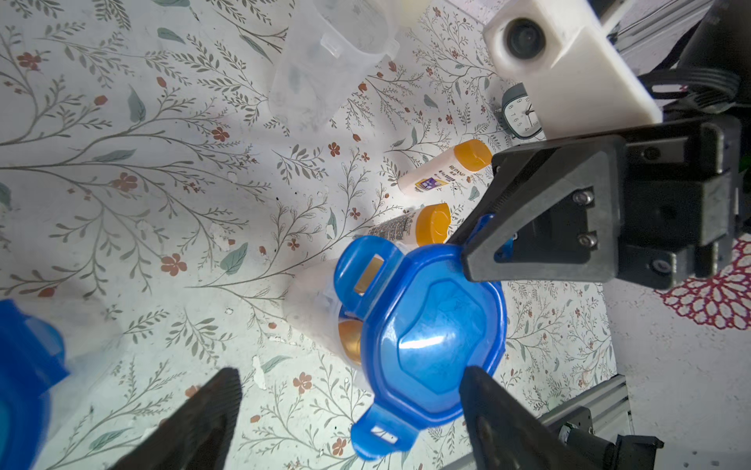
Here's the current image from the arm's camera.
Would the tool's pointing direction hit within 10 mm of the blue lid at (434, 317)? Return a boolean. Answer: False
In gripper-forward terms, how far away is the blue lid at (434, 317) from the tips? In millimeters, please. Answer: 33 mm.
